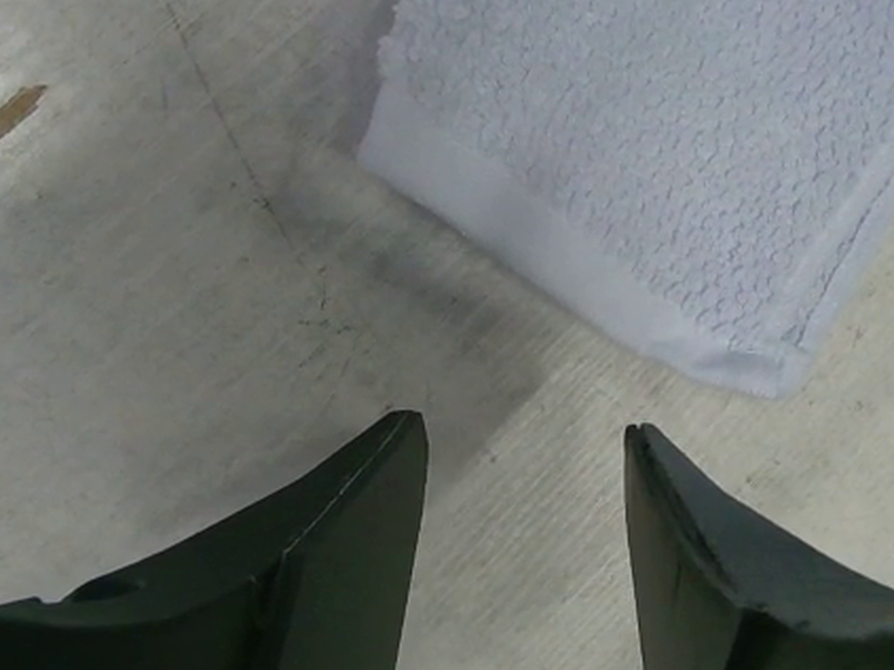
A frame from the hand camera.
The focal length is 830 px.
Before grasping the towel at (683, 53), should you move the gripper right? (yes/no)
Yes.

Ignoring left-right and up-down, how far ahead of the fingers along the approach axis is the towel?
Approx. 6.3 centimetres.

